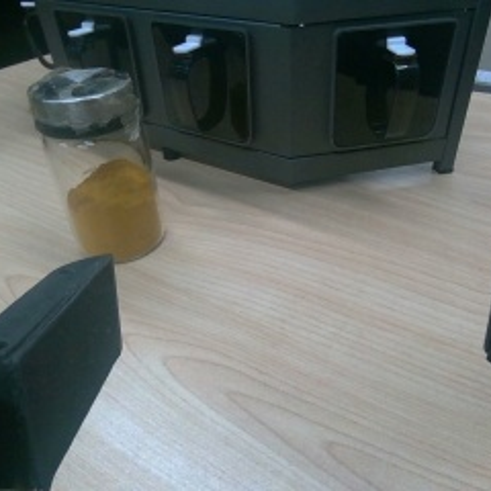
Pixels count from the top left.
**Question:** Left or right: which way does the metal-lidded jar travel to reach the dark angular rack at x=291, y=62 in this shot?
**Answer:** right

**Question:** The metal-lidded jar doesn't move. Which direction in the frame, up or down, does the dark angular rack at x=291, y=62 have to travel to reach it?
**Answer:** down

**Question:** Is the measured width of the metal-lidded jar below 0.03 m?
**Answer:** nope

